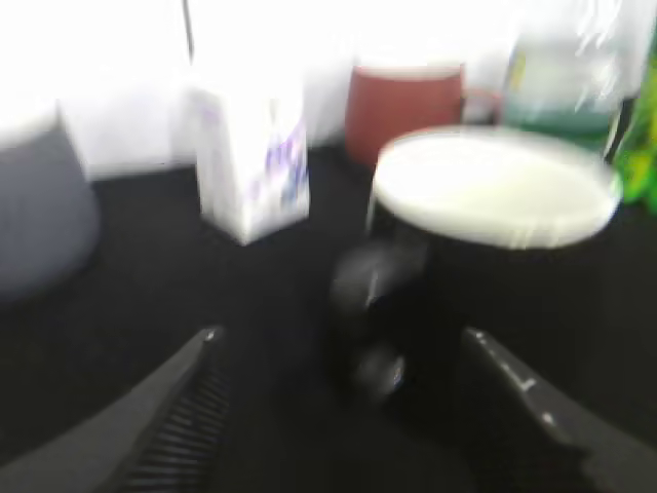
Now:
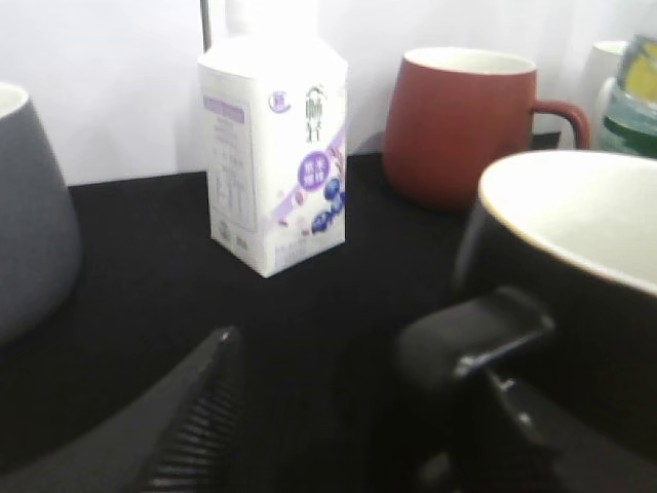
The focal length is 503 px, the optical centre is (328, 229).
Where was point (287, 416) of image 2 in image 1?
[257, 334]
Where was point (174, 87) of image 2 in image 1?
[166, 93]
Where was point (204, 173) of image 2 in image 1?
[193, 164]
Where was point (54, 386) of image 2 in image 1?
[91, 321]
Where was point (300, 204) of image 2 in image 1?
[268, 185]
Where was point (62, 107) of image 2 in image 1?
[75, 114]
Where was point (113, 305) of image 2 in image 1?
[128, 267]
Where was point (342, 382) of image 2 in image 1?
[297, 312]
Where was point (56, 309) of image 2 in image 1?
[87, 271]
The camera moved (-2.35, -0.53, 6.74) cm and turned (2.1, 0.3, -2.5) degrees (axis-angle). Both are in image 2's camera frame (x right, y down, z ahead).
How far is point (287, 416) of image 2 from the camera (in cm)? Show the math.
Same point in image 1: (257, 334)
Lens distortion: small
With the camera's turn undone = (257, 334) rotated by (-2.1, -0.3, 2.5) degrees = (249, 350)
Parallax in y = 350 − 416 = -66 px
Pixels from centre = 350 − 229 = 121 px
Depth = (focal length × move down − pixels from centre × move ahead) ÷ parallax = (503 × (-0.53) − 121 × 6.74) ÷ (-66) = (-266.59 − 815.54) ÷ (-66) = -1082.13 ÷ (-66) = 16.4 cm
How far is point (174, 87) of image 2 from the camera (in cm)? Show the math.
Same point in image 1: (166, 93)
Lens distortion: small
With the camera's turn undone = (166, 93) rotated by (-2.1, -0.3, 2.5) degrees = (170, 105)
Parallax in y = 105 − 87 = 18 px
Pixels from centre = 105 − 229 = -124 px
Depth = (focal length × move down − pixels from centre × move ahead) ÷ parallax = (503 × (-0.53) − (-124) × 6.74) ÷ 18 = (-266.59 − (-835.76)) ÷ 18 = 569.17 ÷ 18 = 31.6 cm
